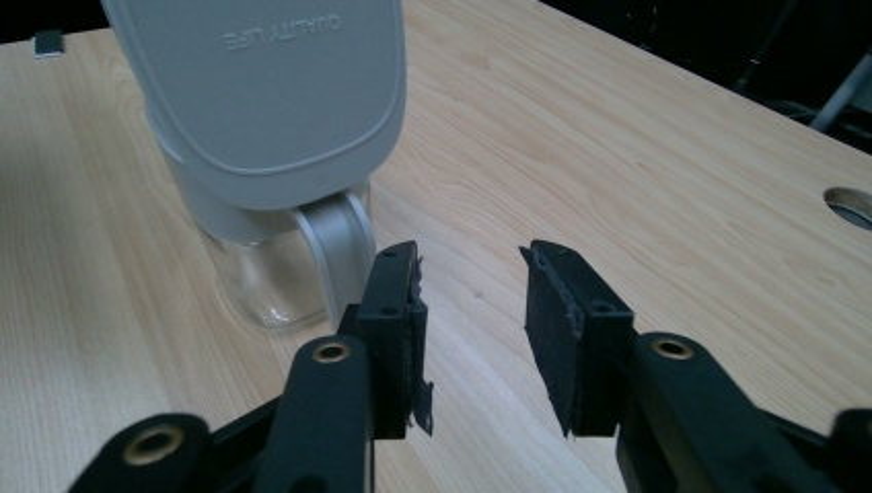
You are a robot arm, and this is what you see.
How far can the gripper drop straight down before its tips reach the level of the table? About 10.9 centimetres
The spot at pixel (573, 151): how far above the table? About 0.0 centimetres
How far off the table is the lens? About 19.7 centimetres
